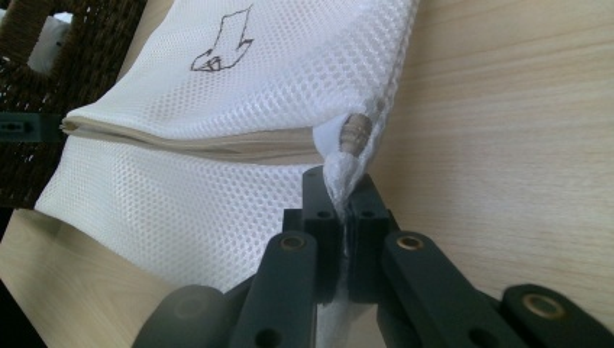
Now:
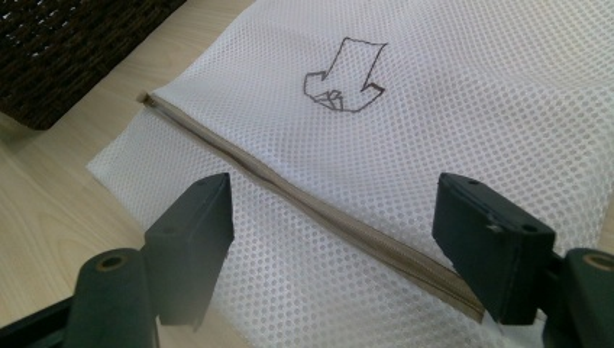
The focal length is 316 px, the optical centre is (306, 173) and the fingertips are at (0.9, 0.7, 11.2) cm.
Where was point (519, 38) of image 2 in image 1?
out of view
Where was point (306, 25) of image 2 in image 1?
[194, 21]
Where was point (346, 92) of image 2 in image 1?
[224, 54]
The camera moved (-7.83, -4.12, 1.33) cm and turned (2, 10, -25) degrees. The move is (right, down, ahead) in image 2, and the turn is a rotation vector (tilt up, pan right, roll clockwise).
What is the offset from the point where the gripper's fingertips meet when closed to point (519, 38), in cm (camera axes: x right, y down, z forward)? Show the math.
Same point in image 1: out of view, so can't triangulate
Depth ≈ 18.8 cm
Right of the camera = (x - centre x) × depth / focal length = (519 - 306) × 18.8 / 316 = 12.7 cm
Down from the camera = (y - centre y) × depth / focal length = (38 - 173) × 18.8 / 316 = -8.0 cm
From the fingertips = (right, down, depth) - fingertips = (12.7, -8.0, 18.8) - (0.9, 0.7, 11.2) = (11.8, -8.7, 7.6) cm
Between the fingers? no
